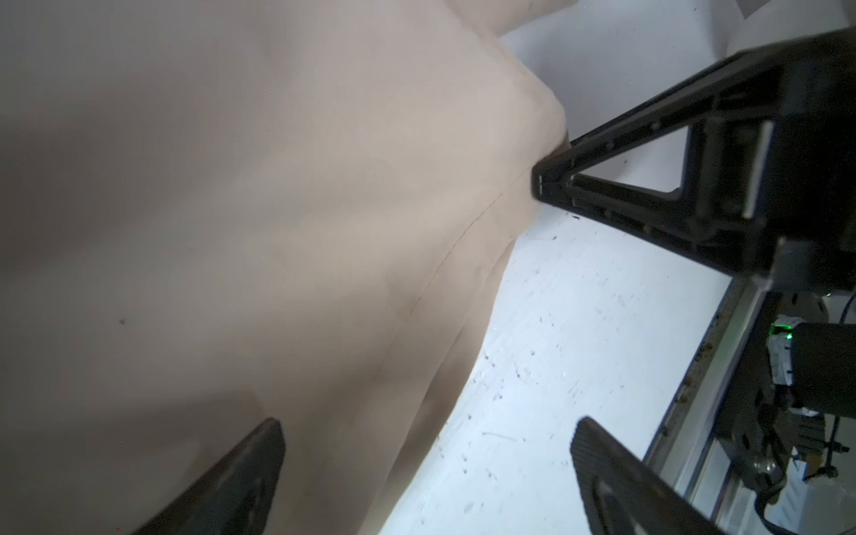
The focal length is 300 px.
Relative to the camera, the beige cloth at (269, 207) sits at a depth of 0.114 m.
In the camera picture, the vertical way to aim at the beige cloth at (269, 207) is up.
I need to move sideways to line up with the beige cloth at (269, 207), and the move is 0.058 m left.
